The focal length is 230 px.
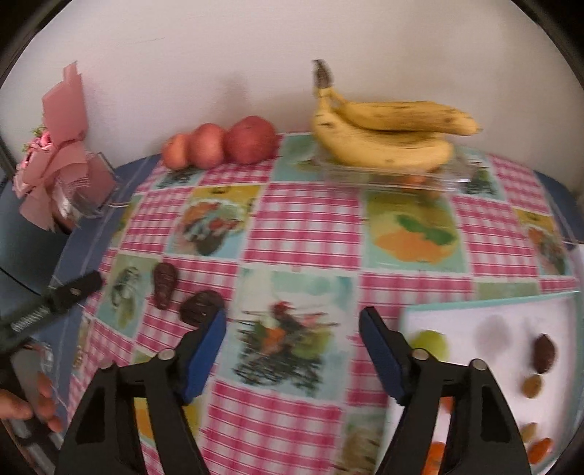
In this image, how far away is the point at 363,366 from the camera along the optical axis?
0.543 ft

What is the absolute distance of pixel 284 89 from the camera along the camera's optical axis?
0.949 ft

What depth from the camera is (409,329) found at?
0.545ft

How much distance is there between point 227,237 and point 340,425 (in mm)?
229

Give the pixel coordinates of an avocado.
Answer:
[545, 353]

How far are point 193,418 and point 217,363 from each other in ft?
0.23

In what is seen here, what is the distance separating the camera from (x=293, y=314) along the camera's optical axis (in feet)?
0.66

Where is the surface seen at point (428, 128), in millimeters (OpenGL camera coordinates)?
(156, 139, -191)

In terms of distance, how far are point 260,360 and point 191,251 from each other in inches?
6.09

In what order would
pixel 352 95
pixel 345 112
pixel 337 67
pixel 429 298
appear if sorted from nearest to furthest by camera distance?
1. pixel 429 298
2. pixel 345 112
3. pixel 337 67
4. pixel 352 95

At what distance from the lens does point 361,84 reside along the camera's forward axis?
25.3 cm

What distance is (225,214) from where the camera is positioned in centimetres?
27.4

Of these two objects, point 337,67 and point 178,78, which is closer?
point 337,67

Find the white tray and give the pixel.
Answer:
[511, 311]

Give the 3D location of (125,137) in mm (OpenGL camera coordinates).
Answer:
(-422, 289, -401)

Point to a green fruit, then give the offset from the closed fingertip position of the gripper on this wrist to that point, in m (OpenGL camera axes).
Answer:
(431, 344), offset (0.100, -0.031, 0.001)

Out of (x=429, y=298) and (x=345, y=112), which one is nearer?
(x=429, y=298)

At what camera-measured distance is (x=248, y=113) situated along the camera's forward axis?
336 mm

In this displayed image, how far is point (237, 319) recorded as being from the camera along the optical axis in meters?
0.21

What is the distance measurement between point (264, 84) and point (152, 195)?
27.2 centimetres
